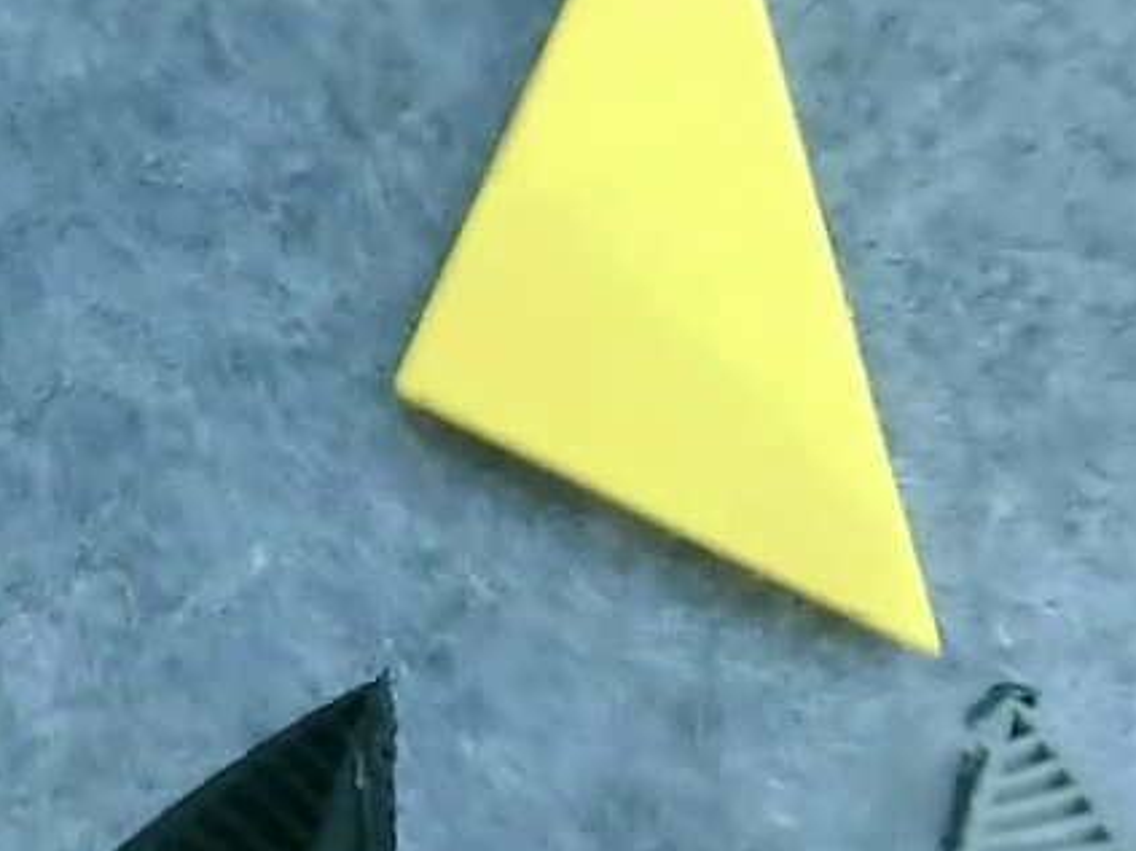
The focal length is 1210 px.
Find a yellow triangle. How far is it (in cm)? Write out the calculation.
Pixel: (637, 318)
Opposite edges: (399, 373), (832, 255)
Span in pixels = √((832 - 399)² + (373 - 255)²) = 449 px
Actual span ≈ 4.9 cm
Depth = focal length · actual span / span in pixels = 1210 · 4.9 / 449 = 13.2 cm
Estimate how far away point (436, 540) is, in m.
0.15
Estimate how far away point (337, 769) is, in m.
0.12
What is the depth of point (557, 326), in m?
0.14
